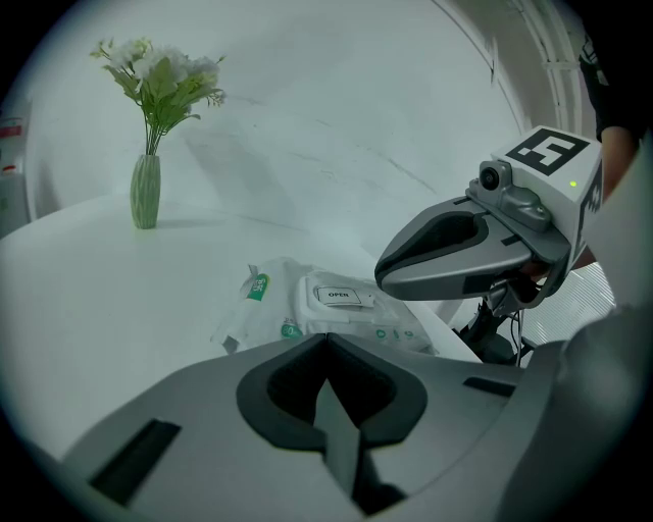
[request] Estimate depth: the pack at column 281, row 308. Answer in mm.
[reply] 108 mm from the camera.
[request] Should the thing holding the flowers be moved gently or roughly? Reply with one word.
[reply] Gently
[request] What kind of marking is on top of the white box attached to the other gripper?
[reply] It has a black and white square marker that looks like a simple blocky code.
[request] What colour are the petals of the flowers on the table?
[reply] Mostly white
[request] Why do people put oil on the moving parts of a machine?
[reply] Oil reduces friction, so the parts move smoothly and wear out more slowly.
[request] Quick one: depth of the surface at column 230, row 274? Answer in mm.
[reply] It's roughly 192 mm from the lens.
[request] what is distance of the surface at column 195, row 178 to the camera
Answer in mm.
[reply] Estimated at 341 mm.
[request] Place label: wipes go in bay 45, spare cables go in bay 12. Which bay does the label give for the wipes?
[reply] The label says the wipes go in bay 45.
